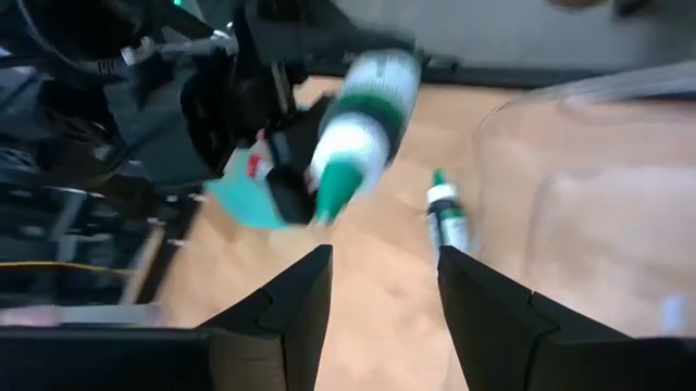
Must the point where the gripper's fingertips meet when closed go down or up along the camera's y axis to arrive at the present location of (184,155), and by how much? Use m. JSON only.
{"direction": "up", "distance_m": 0.040}

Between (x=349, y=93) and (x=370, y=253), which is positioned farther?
(x=370, y=253)

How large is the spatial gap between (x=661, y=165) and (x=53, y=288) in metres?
2.504

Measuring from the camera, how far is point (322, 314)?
0.289ft

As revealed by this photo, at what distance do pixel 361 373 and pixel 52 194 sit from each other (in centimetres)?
117.8

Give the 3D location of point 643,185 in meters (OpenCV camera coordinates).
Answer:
(0.214, -0.010, 0.255)

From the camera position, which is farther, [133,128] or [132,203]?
[132,203]

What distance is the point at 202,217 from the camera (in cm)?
73.7

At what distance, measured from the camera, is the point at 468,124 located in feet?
1.221

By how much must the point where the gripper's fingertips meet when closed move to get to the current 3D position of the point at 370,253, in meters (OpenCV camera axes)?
(0.012, 0.044, 0.300)

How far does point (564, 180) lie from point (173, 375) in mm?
324

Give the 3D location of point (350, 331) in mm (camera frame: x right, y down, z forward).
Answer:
(-1, 149, 395)

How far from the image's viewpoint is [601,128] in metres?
0.285

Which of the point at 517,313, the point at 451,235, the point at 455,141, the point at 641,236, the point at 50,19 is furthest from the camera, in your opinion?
the point at 455,141

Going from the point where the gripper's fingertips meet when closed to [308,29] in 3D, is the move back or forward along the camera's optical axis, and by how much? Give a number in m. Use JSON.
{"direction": "forward", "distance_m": 0.064}

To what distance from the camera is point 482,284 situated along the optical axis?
7.8 centimetres

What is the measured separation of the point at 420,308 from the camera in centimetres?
34.6

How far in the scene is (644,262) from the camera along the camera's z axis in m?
0.242

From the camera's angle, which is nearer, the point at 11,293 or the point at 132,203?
the point at 132,203

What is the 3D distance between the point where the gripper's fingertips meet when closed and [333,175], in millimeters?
35

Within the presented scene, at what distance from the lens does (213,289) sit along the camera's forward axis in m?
0.624

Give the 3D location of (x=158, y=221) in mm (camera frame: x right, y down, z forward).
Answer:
(-407, 46, 737)

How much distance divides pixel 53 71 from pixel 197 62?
0.253ft

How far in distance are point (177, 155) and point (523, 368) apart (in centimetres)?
16.7

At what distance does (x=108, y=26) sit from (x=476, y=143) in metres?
0.312

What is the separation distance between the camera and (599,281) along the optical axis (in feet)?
0.838

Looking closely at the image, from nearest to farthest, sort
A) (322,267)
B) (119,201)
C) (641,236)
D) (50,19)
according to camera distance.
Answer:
1. (322,267)
2. (50,19)
3. (641,236)
4. (119,201)
